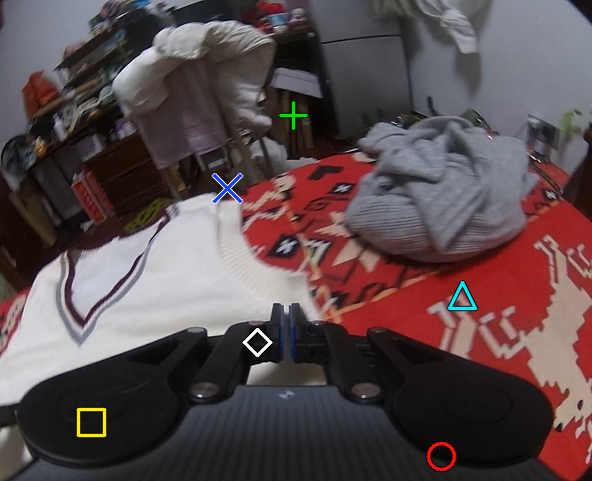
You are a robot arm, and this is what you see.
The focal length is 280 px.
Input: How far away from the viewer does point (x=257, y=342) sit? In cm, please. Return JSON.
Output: {"value_cm": 9.2}
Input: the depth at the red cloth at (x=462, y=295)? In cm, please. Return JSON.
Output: {"value_cm": 16.0}
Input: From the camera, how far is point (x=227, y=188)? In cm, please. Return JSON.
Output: {"value_cm": 138.4}
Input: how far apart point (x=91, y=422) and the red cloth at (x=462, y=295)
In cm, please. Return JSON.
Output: {"value_cm": 20.0}
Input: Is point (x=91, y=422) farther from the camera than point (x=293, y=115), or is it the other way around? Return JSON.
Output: {"value": "point (x=293, y=115)"}
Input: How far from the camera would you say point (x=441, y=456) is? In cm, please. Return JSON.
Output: {"value_cm": 3.4}
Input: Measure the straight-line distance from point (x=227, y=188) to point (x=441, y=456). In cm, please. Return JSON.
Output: {"value_cm": 144.6}
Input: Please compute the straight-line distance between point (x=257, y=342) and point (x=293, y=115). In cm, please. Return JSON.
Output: {"value_cm": 138.2}
